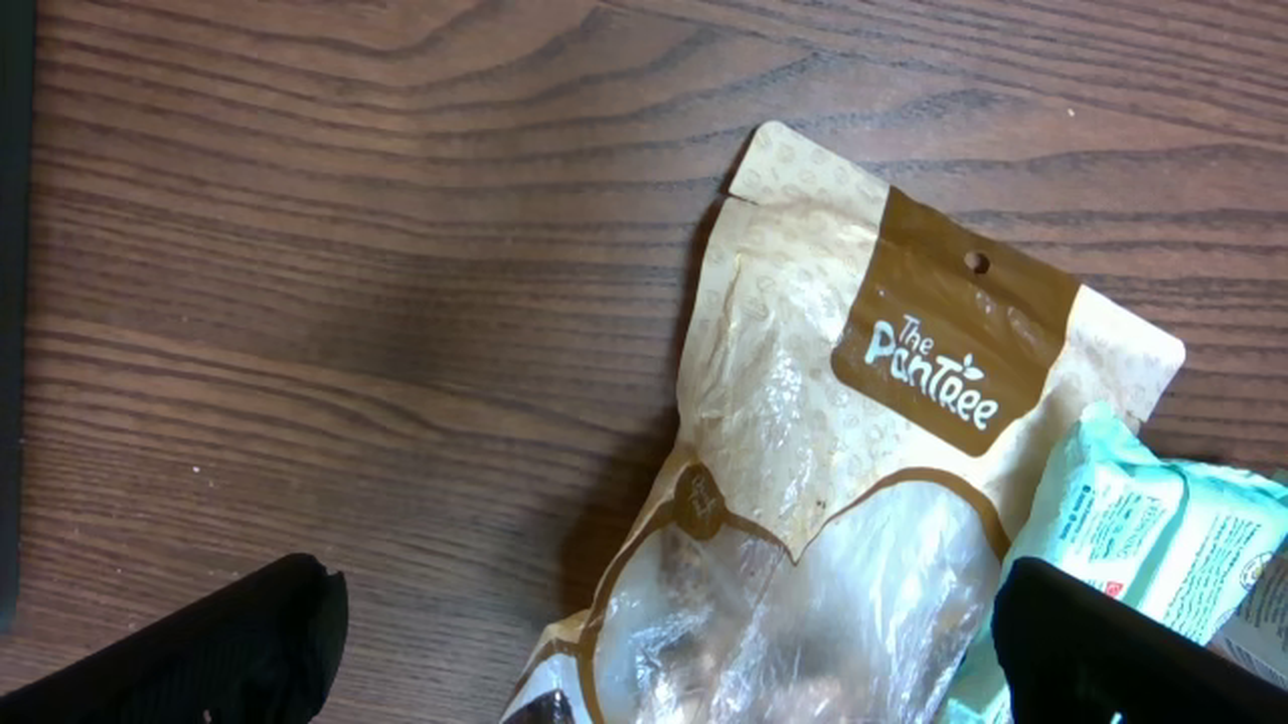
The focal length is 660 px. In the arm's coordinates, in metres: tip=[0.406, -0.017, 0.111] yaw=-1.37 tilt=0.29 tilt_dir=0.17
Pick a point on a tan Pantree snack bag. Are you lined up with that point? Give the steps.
Tan Pantree snack bag: pixel (900, 354)
Spot straight below the gripper: (640, 408)
Offset right in the image ≈ 0.072 m
Offset up in the image ≈ 0.022 m
Image right, in the arm's axes = (cos(yaw), sin(yaw)) = (cos(-1.37), sin(-1.37)) = (0.199, -0.980)
Image up, in the arm's axes = (-sin(yaw), cos(yaw)) = (0.980, 0.199)
Move = offset right · image right + offset up · image up = 0.072 · (0.199, -0.980) + 0.022 · (0.980, 0.199) = (0.036, -0.066) m
Goal = tip + move = (0.406, -0.017) + (0.036, -0.066) = (0.442, -0.083) m
Distance to move = √(0.036² + (-0.066)²) = 0.075 m
Lined up (within 0.02 m)? 0.075 ≥ 0.02, so no
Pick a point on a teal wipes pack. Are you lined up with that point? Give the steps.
Teal wipes pack: pixel (1164, 529)
Spot straight below the gripper: (640, 408)
Offset right in the image ≈ 0.147 m
Offset up in the image ≈ -0.025 m
Image right, in the arm's axes = (cos(yaw), sin(yaw)) = (cos(-1.37), sin(-1.37)) = (0.199, -0.980)
Image up, in the arm's axes = (-sin(yaw), cos(yaw)) = (0.980, 0.199)
Move = offset right · image right + offset up · image up = 0.147 · (0.199, -0.980) + (-0.025) · (0.980, 0.199) = (0.005, -0.149) m
Goal = tip + move = (0.406, -0.017) + (0.005, -0.149) = (0.411, -0.166) m
Distance to move = √(0.005² + (-0.149)²) = 0.149 m
Lined up (within 0.02 m)? 0.149 ≥ 0.02, so no
